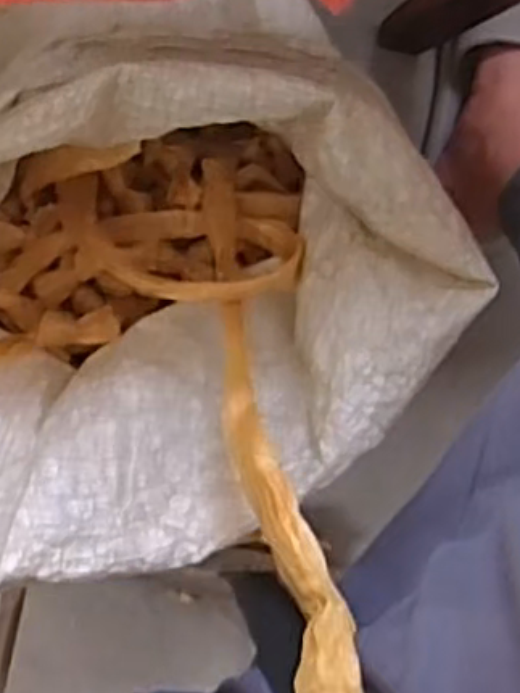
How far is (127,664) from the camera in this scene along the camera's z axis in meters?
0.803

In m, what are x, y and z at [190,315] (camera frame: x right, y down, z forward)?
(-0.044, -0.021, 0.609)

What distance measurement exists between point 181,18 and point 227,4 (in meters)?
0.037

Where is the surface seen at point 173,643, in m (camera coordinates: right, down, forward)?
(-0.071, 0.229, 0.808)

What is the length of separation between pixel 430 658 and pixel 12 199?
1.243 ft

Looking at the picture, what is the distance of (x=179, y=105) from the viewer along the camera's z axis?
0.481 meters

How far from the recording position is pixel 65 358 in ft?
2.079

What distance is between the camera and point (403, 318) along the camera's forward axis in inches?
21.41

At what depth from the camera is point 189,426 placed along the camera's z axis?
58.4cm

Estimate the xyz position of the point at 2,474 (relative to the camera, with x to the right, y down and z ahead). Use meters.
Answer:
(-0.145, 0.070, 0.553)

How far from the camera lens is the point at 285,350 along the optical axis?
0.614 metres

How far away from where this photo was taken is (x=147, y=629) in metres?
0.808

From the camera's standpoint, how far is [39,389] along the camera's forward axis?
59.2cm

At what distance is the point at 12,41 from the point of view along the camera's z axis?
1.914 ft

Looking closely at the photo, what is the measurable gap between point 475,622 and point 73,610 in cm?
48.3
